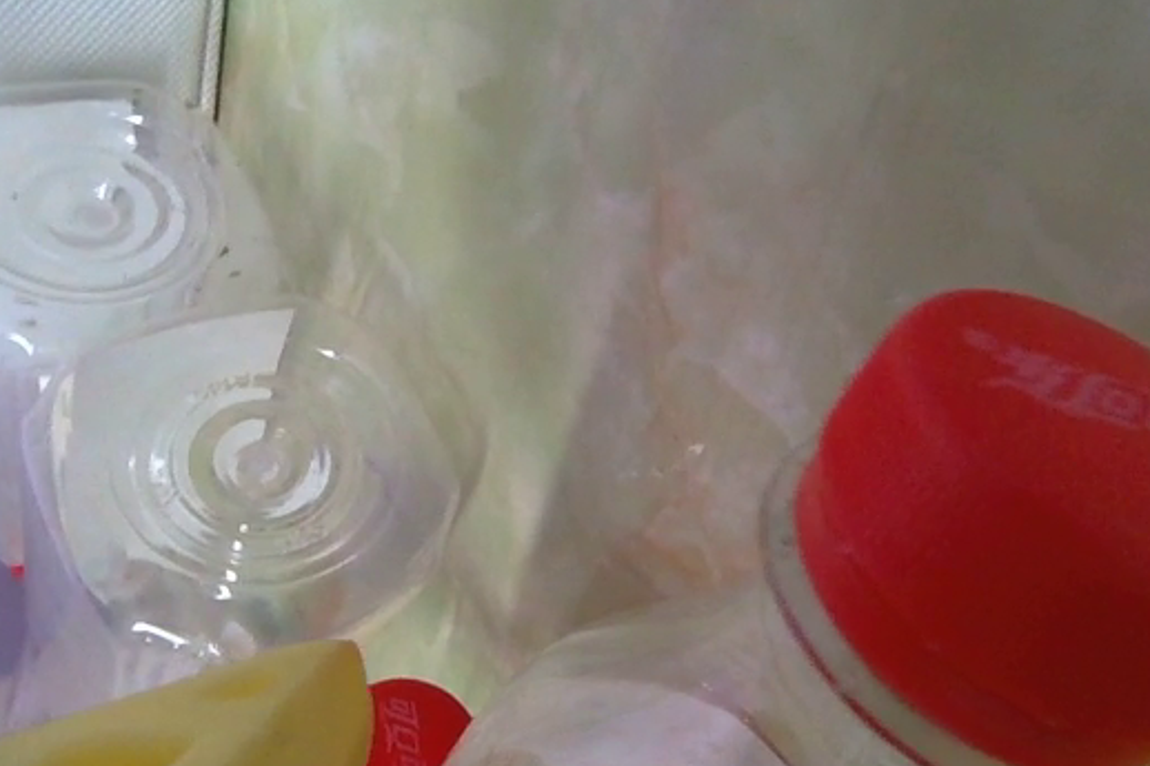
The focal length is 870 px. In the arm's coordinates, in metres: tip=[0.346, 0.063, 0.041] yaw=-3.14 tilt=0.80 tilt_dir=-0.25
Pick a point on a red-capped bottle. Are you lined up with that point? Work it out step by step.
Red-capped bottle: at (1051, 516)
Where the gripper would land, going straight down: (827, 576)
Offset right in the picture ≈ 0.042 m
Offset up in the picture ≈ 0.038 m
Picture right, in the arm's axes = (cos(yaw), sin(yaw)) = (cos(-3.14), sin(-3.14)) = (-1.000, -0.002)
Picture up, in the arm's axes = (-sin(yaw), cos(yaw)) = (0.002, -1.000)
Move = offset right * picture right + offset up * picture up = 0.042 * (-1.000, -0.002) + 0.038 * (0.002, -1.000) = (-0.042, -0.038) m
Target = tip + move = (0.346, 0.063) + (-0.042, -0.038) = (0.304, 0.025) m
Distance to move = sqrt((-0.042)^2 + (-0.038)^2) = 0.057 m
Lined up (within 0.02 m)? 0.057 >= 0.02, so no
